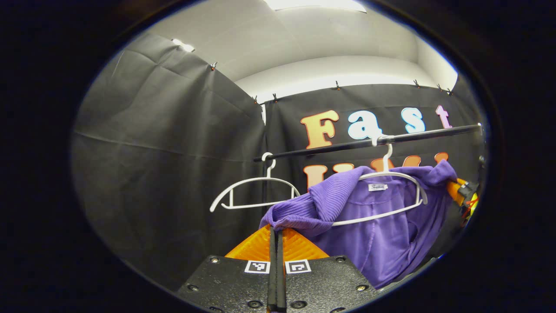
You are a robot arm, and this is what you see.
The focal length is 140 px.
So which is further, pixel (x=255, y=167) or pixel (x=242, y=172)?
I'd go with pixel (x=255, y=167).
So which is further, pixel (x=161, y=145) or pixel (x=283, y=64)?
I'd go with pixel (x=283, y=64).
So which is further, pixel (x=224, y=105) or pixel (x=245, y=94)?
I'd go with pixel (x=245, y=94).
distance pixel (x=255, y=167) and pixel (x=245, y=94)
Around 0.647m.
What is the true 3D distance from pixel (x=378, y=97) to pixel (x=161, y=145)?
That's roughly 1.380m.
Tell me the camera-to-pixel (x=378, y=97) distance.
Pixel (x=378, y=97) sits about 0.784m away.
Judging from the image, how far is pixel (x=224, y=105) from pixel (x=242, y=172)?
It's about 0.448m.
